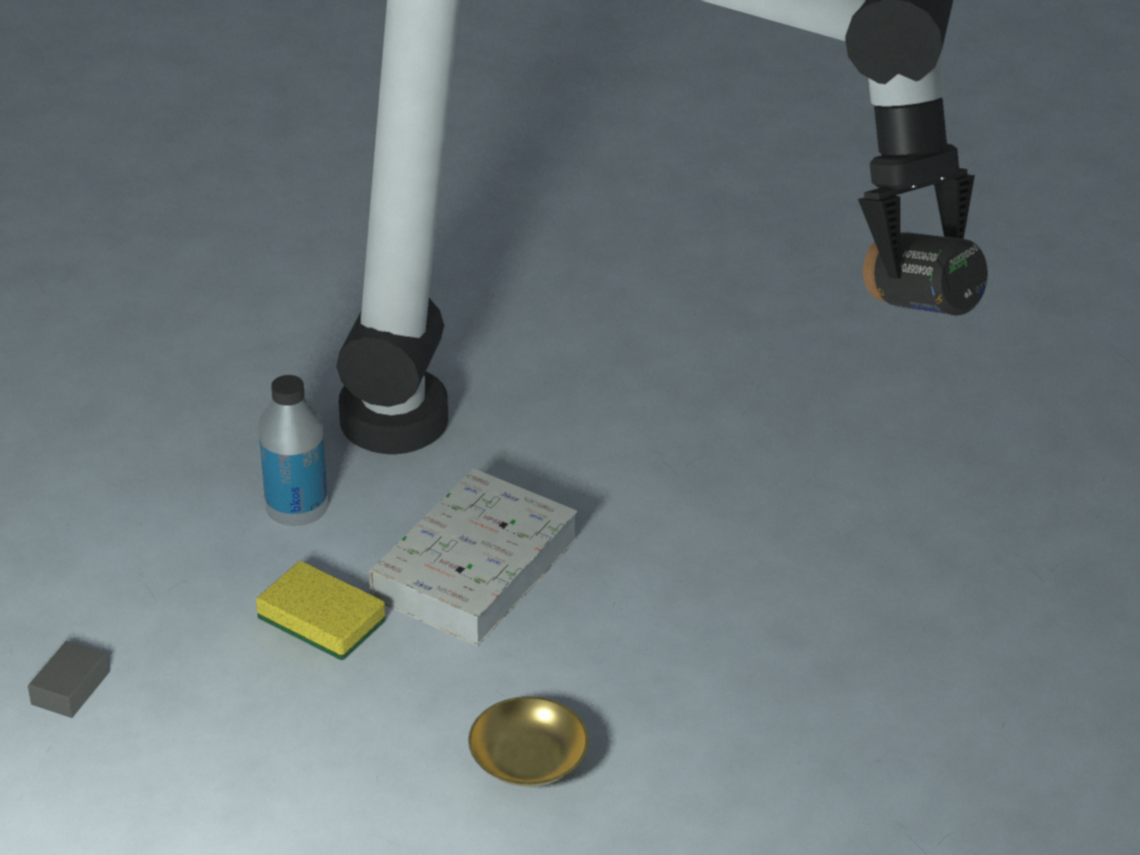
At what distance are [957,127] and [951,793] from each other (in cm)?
107.8

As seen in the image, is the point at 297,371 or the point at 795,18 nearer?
the point at 795,18

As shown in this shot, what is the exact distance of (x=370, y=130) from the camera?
9.004ft

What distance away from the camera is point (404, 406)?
2262 millimetres

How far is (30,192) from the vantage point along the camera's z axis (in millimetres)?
2629

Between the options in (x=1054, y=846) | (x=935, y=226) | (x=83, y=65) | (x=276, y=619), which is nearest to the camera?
(x=1054, y=846)

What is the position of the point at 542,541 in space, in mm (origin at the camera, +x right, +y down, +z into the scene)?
(-25, 104, 2122)

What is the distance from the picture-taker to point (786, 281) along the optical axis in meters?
2.513

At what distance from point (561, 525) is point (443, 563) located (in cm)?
12.0

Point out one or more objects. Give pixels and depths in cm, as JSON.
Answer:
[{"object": "bottle", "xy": [293, 455], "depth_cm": 213.3}, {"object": "jar", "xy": [930, 275], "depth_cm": 200.0}]

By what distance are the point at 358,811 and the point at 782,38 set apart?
1380mm

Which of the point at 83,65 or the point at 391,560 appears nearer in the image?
the point at 391,560

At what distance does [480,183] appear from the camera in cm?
265.7

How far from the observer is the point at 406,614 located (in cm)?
209.4

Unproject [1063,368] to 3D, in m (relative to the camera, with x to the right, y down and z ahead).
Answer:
(0.513, -0.062, 2.398)

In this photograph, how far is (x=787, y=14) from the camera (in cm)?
196.3

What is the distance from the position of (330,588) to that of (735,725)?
387mm

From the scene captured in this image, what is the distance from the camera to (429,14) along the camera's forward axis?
1.980m
